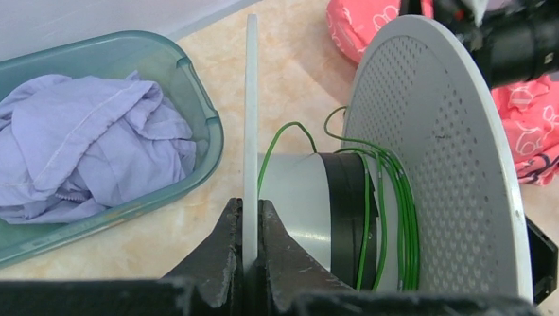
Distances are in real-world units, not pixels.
**Quick check: how far is point (36, 13) from point (139, 161)?**
24 cm

**depth from camera for point (36, 13)**
49 cm

**Which is at less depth: point (485, 175) or point (139, 161)?**
Point (485, 175)

**depth from camera for point (41, 34)**
52 cm

**Find the depth of point (23, 1).**
47 cm

